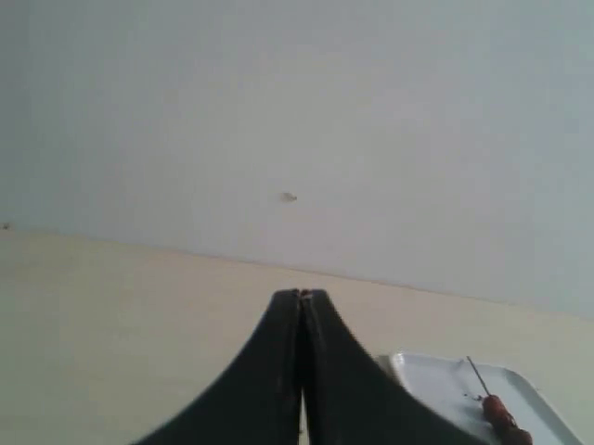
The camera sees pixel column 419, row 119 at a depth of 690 millimeters.
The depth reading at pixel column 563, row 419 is 530 millimeters.
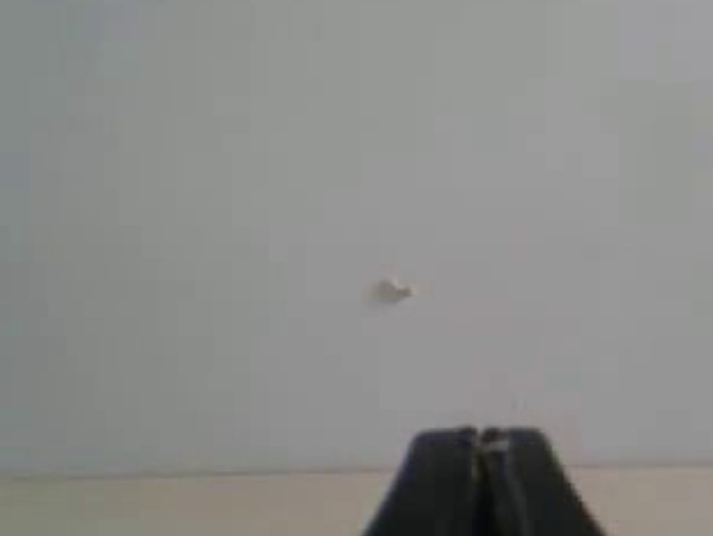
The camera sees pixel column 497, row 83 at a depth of 680 millimeters.
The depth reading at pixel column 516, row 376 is 741 millimeters.
